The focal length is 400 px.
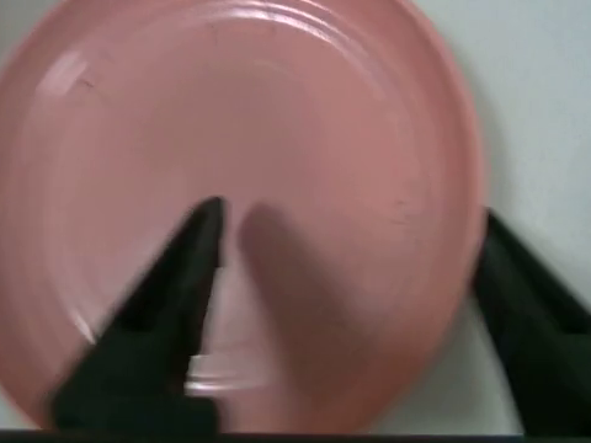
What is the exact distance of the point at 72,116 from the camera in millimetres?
162

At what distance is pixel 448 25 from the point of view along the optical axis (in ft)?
0.525

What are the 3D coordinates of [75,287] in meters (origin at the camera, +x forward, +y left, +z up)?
(0.157, 0.085, -0.025)

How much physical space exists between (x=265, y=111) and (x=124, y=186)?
6.3cm

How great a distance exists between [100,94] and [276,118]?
0.236 ft

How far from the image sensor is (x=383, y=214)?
0.462ft

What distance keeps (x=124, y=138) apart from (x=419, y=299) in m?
0.128

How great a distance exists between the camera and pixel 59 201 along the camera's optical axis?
0.162m

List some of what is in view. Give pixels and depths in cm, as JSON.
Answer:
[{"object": "pink plate", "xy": [225, 147], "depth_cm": 15.7}]

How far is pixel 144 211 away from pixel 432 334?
4.52 inches

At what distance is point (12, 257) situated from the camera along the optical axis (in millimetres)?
155

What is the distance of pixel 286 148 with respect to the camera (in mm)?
152

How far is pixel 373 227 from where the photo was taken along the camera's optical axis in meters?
0.141

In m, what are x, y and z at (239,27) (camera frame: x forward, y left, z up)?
(0.155, 0.022, 0.075)

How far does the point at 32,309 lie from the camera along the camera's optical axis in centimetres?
15.3
